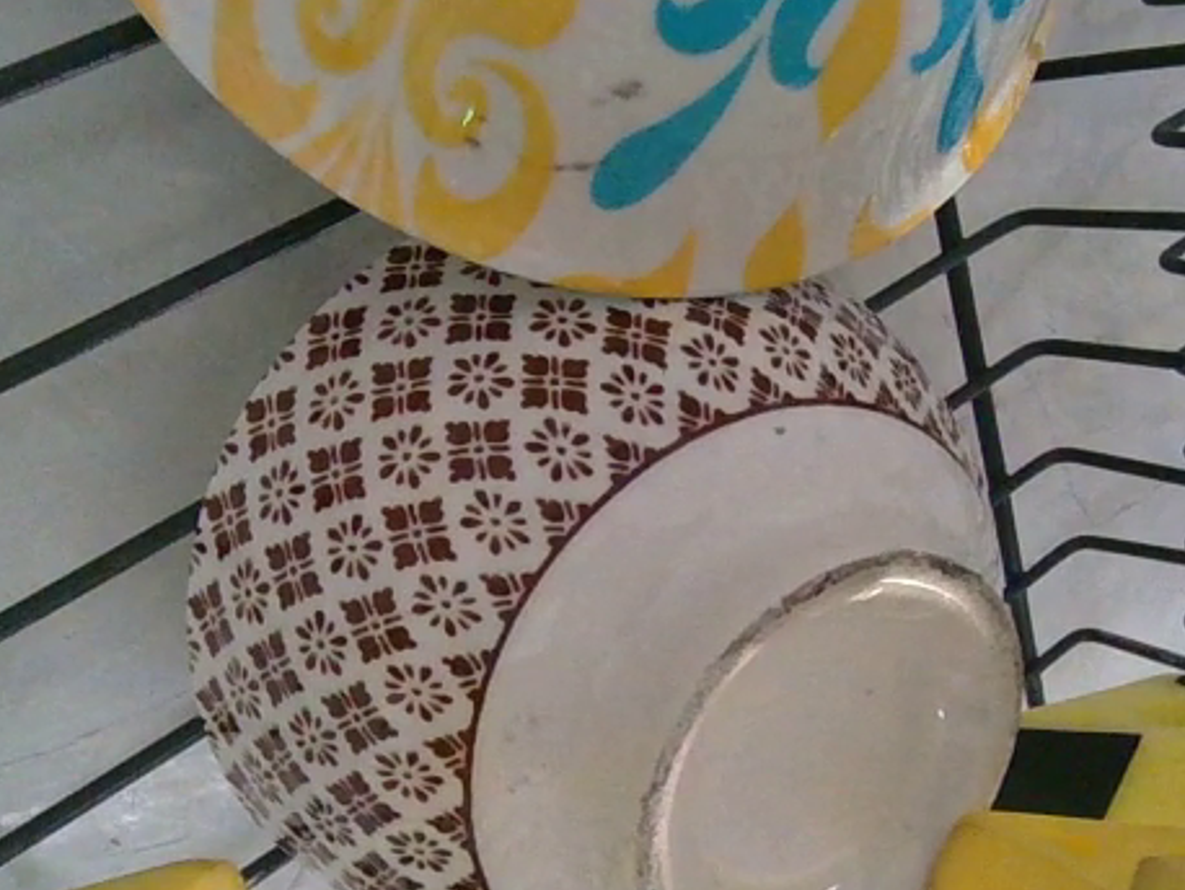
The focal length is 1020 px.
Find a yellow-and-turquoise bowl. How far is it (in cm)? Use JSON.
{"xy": [617, 60], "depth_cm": 8.4}
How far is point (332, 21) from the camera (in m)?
0.083
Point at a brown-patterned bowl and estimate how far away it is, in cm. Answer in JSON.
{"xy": [513, 578], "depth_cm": 9.4}
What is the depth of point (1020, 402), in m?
0.240
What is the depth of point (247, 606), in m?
0.104
